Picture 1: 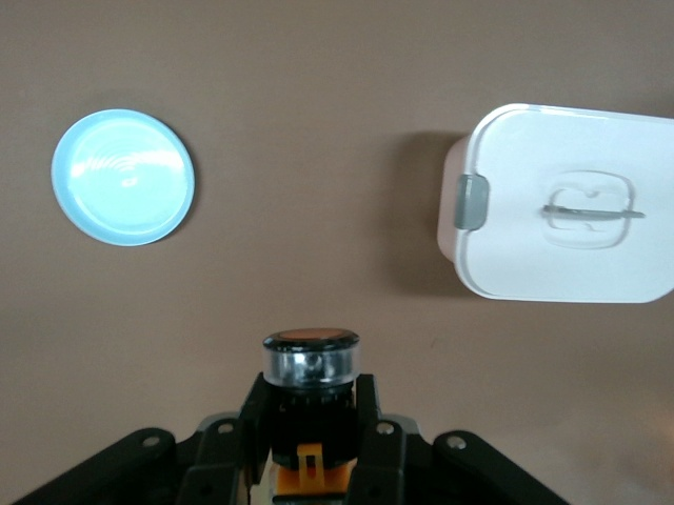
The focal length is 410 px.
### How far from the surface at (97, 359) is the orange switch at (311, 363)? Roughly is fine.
The orange switch at (311, 363) and the surface at (97, 359) sit about 612 mm from each other.

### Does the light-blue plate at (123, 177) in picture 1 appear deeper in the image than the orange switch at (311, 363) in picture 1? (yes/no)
Yes.

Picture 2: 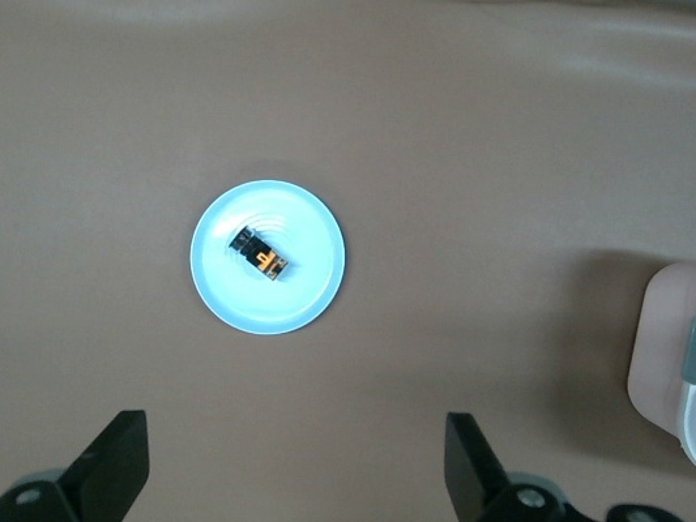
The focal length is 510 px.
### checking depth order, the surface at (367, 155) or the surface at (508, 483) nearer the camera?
Comparing the surface at (367, 155) and the surface at (508, 483), the smaller distance from the camera belongs to the surface at (508, 483).

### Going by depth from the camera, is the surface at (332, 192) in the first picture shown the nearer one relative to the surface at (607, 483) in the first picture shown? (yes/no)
Yes.

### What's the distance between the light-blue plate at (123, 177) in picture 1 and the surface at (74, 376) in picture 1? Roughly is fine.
In the real scene, the light-blue plate at (123, 177) in picture 1 and the surface at (74, 376) in picture 1 are separated by 315 mm, point to point.

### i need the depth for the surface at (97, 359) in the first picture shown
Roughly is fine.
Looking through the camera, the surface at (97, 359) in the first picture shown is about 618 mm away.

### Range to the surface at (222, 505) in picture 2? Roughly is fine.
The surface at (222, 505) in picture 2 is at a depth of 621 mm.

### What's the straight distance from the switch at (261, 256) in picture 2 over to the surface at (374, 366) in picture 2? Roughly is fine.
The 3D distance between the switch at (261, 256) in picture 2 and the surface at (374, 366) in picture 2 comes to 193 mm.

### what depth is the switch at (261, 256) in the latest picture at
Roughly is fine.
In camera coordinates, the switch at (261, 256) in the latest picture has a depth of 585 mm.

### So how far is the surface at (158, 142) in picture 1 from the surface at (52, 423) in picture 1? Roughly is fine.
The vector from the surface at (158, 142) in picture 1 to the surface at (52, 423) in picture 1 has a length of 465 mm.

